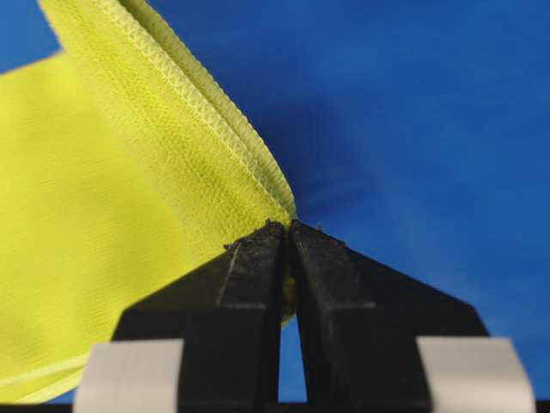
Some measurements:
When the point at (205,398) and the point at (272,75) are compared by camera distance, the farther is the point at (272,75).
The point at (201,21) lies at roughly 28 cm from the camera.
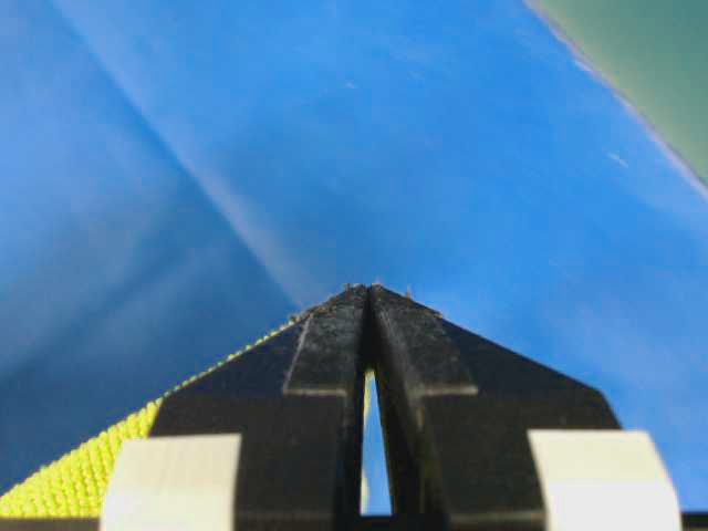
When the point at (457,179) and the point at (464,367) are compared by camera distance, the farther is the point at (457,179).
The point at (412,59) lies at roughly 31 cm from the camera.
